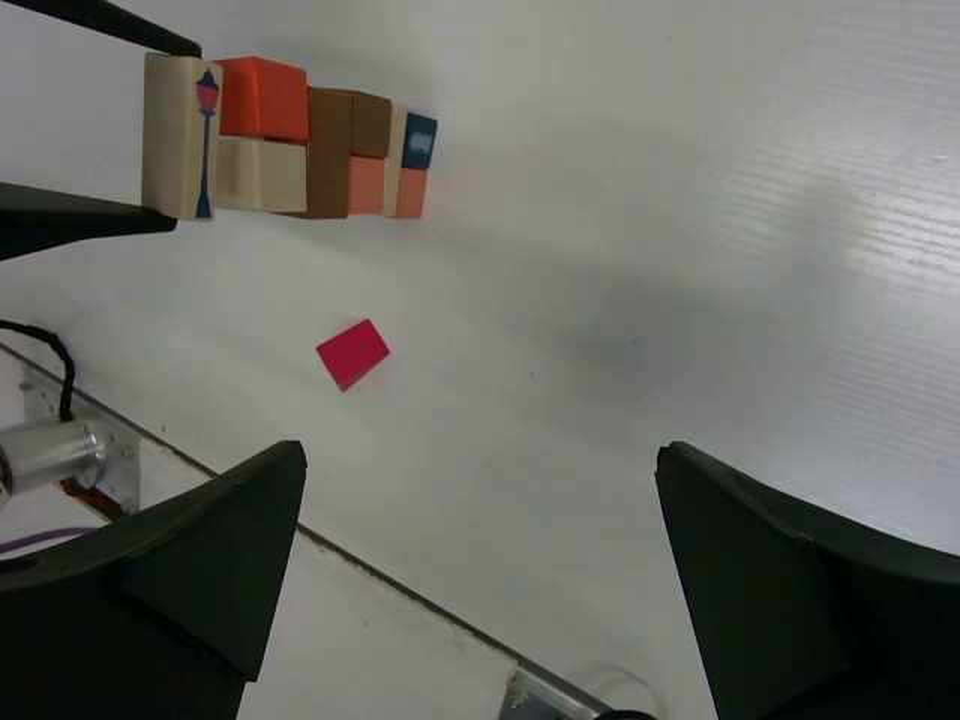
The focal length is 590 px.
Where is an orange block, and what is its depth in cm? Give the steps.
Location: (264, 90)
Edge pixels: (263, 59), (263, 137)
Size in pixels = 137 - 59 = 78 px
True size ≈ 3.1 cm
Depth = focal length * true size / size in pixels = 590 * 3.1 / 78 = 23.4 cm
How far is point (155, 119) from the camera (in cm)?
22.5
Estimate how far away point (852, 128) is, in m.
0.258
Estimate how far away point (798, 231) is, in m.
0.276
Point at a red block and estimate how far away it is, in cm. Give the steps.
Location: (351, 353)
Edge pixels: (329, 369), (380, 337)
Size in pixels = sqrt((380 - 329)^2 + (369 - 337)^2) = 60 px
True size ≈ 4.0 cm
Depth = focal length * true size / size in pixels = 590 * 4.0 / 60 = 39.3 cm
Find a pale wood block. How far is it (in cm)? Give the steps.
Location: (182, 86)
Edge pixels: (179, 218), (184, 57)
Size in pixels = sqrt((184 - 179)^2 + (218 - 57)^2) = 161 px
True size ≈ 5.8 cm
Depth = focal length * true size / size in pixels = 590 * 5.8 / 161 = 21.3 cm
